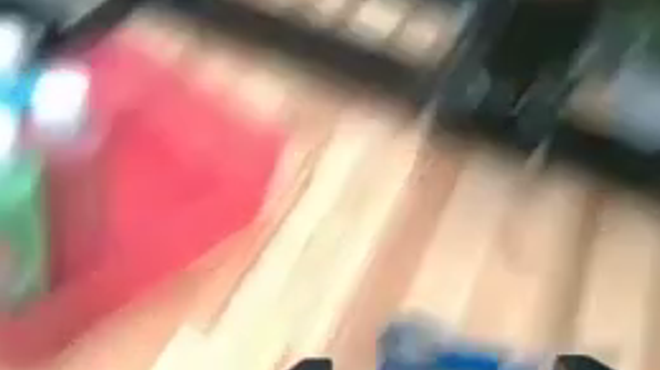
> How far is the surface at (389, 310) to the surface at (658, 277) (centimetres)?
25.4 cm
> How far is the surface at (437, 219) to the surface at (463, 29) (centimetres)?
31.2 cm
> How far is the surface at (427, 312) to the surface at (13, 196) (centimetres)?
31.0 cm
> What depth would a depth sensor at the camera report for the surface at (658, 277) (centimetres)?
69.3 cm
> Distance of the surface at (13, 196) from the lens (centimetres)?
44.0 cm
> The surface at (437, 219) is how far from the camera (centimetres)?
69.9 cm
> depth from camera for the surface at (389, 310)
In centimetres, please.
61.2 cm
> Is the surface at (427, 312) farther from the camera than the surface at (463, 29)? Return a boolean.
false
